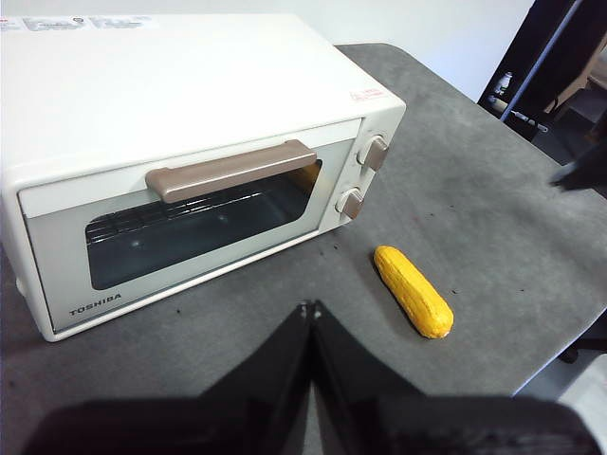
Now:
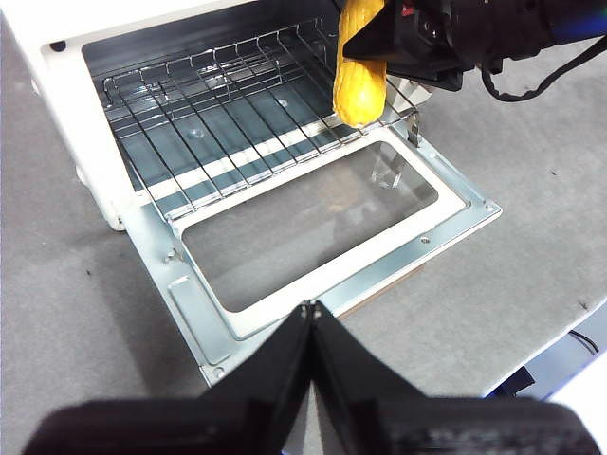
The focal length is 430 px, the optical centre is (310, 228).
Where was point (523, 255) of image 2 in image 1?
[429, 367]
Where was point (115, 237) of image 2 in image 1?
[44, 346]
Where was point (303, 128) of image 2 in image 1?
[235, 243]
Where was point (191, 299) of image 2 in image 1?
hidden
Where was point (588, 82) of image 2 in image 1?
[481, 213]
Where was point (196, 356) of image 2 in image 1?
out of view
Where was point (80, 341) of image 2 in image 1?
out of view
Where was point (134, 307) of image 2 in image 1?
hidden
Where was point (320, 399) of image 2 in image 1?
on the gripper
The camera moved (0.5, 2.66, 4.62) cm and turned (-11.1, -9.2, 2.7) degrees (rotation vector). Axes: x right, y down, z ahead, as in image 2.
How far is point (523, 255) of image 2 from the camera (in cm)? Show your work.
Match in image 1: (429, 367)
Lens distortion: small
Corrected for the turn = (429, 367) rotated by (11.1, 9.2, -2.7) degrees = (505, 277)
Disparity in y = 277 - 255 = 22 px
Pixels from centre = 277 - 228 = 49 px
Depth = (focal length * move down - pixels from centre * move ahead) / disparity = (430 * 2.66 - 49 * 4.62) / 22 = (1143.8 - 226.38) / 22 = 917.42 / 22 = 41.7 cm
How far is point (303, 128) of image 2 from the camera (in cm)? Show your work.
Match in image 1: (235, 243)
Lens distortion: small
Corrected for the turn = (235, 243) rotated by (11.1, 9.2, -2.7) degrees = (303, 161)
Disparity in y = 161 - 128 = 33 px
Pixels from centre = 161 - 228 = -67 px
Depth = (focal length * move down - pixels from centre * move ahead) / disparity = (430 * 2.66 - (-67) * 4.62) / 33 = (1143.8 - (-309.54)) / 33 = 1453.34 / 33 = 44.0 cm
